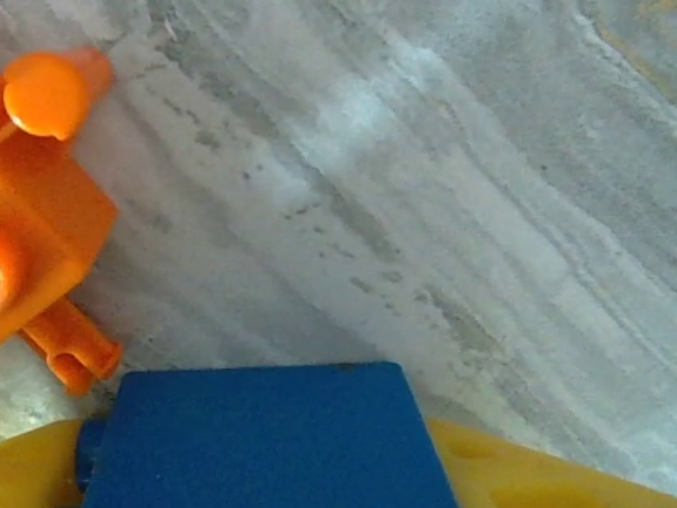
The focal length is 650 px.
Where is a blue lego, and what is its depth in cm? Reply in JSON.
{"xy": [248, 485], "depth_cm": 6.8}
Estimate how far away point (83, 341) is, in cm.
8.1
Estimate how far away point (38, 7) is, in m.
0.074
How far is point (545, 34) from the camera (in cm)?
7.6
